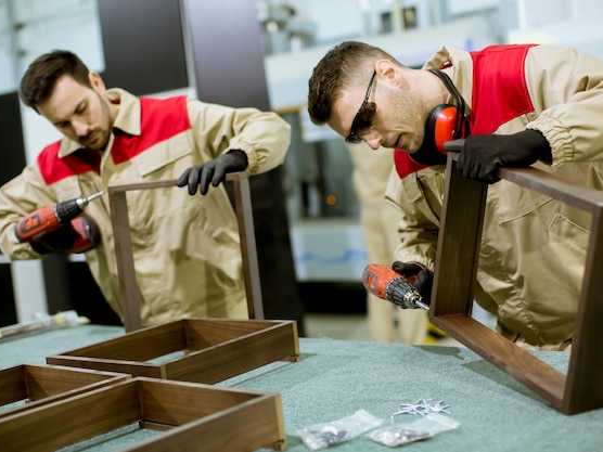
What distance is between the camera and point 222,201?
99.9 inches

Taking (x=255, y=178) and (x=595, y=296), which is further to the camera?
(x=255, y=178)

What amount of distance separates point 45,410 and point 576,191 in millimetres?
994

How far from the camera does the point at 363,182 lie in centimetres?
414

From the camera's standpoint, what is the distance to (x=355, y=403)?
140cm

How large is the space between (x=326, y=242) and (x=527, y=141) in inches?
162

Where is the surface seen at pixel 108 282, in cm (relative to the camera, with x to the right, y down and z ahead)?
(-72, 21, 265)

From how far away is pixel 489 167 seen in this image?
1.30m

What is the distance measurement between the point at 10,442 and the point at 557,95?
1286 millimetres

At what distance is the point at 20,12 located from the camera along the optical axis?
413 centimetres

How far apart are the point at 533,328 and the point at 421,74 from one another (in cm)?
72

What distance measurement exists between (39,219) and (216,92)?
0.91 metres

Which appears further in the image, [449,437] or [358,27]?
[358,27]

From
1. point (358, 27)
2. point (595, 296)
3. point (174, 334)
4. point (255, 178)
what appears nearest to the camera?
point (595, 296)

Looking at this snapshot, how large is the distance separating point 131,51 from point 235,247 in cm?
113

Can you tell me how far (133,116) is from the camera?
246 centimetres

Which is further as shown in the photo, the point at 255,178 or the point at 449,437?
the point at 255,178

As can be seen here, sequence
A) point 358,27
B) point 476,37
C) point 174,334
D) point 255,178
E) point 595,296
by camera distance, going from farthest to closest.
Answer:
point 358,27 > point 476,37 > point 255,178 > point 174,334 > point 595,296

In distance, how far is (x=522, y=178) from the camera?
4.11 ft

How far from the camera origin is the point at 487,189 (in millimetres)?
1569

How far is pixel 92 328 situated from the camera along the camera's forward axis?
2.66m

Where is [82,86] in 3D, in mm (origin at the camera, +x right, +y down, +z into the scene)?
(-737, -472, 2377)

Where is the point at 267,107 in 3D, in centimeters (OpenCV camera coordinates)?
(-14, -49, 296)
